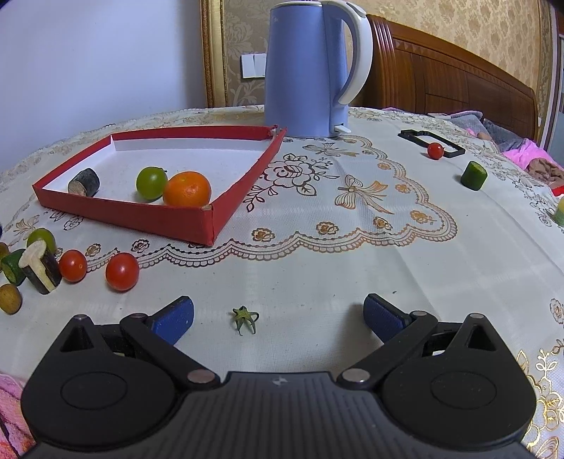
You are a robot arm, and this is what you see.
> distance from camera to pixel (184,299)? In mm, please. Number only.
127
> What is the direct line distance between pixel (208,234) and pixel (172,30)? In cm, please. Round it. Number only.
94
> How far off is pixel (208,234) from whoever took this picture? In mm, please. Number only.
192
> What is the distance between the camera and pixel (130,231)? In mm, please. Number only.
216
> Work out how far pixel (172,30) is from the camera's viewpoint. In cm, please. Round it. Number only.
68
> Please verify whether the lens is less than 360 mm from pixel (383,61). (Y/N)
N
